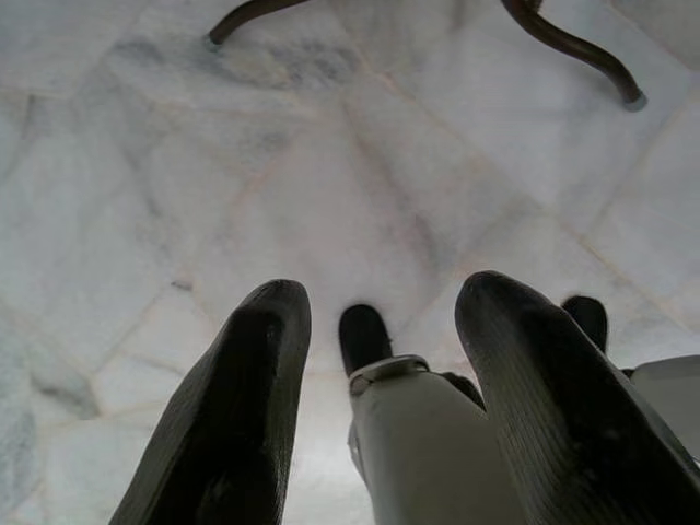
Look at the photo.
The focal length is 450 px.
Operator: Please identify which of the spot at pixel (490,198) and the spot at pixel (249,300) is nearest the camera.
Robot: The spot at pixel (249,300)
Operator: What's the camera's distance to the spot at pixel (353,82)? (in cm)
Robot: 68.5 centimeters
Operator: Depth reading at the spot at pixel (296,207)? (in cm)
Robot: 67.7 centimeters
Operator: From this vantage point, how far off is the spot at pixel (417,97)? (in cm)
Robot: 68.0 centimeters
